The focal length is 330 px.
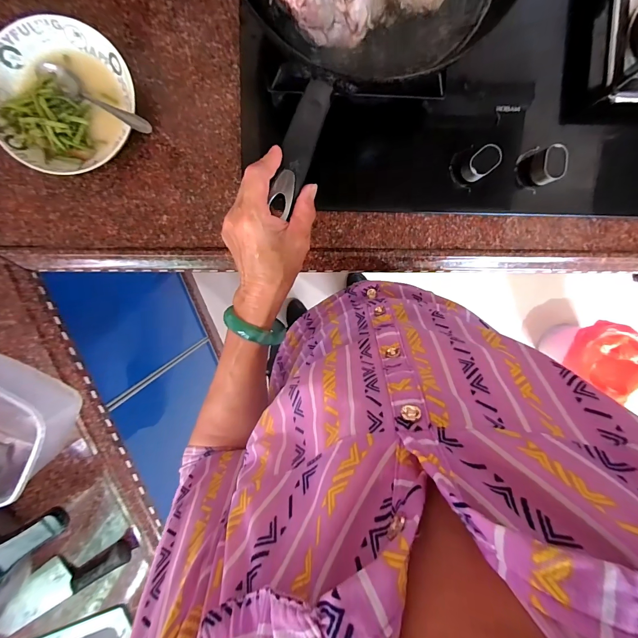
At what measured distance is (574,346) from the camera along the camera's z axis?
1100 millimetres

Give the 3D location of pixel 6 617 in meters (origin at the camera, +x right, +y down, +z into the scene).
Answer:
(-0.486, 0.461, 0.534)

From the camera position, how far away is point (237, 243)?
277mm

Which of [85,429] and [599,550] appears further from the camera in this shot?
[85,429]

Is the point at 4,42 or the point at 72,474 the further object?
the point at 72,474

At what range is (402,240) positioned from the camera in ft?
1.61

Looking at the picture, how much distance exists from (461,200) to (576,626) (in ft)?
2.73

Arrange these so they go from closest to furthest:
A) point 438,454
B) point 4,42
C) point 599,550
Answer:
point 599,550
point 438,454
point 4,42

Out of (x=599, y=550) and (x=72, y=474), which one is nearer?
(x=599, y=550)

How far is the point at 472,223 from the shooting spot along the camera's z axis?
49.2cm

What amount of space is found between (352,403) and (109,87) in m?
0.52

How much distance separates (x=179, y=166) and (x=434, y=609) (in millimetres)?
529

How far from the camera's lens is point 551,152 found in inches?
17.21

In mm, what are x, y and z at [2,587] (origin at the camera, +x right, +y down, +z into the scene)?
(-419, 354, 453)

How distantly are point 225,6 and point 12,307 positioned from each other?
52.6 centimetres

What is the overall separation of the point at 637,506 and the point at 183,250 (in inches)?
20.16

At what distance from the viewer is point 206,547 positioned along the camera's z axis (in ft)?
0.71

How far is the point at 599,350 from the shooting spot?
106.3 centimetres

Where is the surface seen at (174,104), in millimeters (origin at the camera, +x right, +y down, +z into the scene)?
(-204, -304, 446)

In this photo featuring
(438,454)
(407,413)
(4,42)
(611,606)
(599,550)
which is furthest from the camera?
(4,42)

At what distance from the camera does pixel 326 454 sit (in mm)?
208

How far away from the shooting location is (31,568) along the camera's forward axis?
1.690 ft

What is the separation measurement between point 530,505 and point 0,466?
69.2 cm
